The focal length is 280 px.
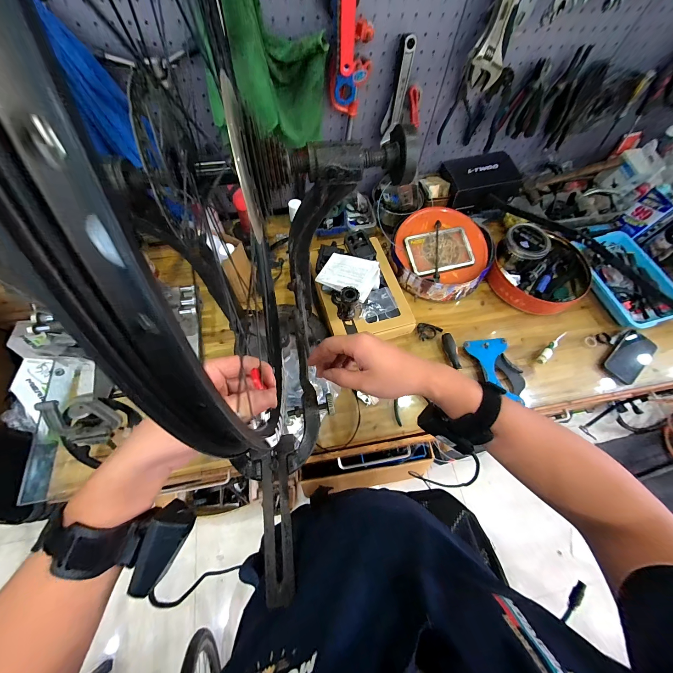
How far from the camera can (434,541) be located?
0.998 feet

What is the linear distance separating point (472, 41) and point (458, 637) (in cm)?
101.3

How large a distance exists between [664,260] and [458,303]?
2.344 ft

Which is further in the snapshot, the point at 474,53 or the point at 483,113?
the point at 483,113

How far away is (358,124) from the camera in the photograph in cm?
77.7

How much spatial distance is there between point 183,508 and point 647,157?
1.468m

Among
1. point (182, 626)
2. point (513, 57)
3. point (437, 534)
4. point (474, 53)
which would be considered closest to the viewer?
point (437, 534)

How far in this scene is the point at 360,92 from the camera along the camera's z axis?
2.363 ft

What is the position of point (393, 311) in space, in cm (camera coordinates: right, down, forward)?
(15.3, -6.9, 76.6)

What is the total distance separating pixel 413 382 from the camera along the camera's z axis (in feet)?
1.000

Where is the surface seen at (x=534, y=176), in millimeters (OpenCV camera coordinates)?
(689, -558, 986)

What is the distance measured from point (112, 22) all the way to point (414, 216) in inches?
30.04

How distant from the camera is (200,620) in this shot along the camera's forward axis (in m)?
1.124

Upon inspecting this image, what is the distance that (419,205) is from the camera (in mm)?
896

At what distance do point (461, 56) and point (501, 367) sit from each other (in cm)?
76.1

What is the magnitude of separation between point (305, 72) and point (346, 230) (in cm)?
39.6

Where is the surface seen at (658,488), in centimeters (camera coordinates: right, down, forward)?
(186.2, 87.9, 163.7)

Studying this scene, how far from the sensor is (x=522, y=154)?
914mm

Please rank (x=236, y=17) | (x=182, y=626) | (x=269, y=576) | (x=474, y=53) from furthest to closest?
(x=182, y=626), (x=474, y=53), (x=236, y=17), (x=269, y=576)

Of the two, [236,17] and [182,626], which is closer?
[236,17]

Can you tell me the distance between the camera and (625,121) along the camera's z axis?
849mm

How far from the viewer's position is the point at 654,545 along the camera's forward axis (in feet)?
0.811

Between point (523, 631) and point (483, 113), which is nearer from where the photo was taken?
point (523, 631)
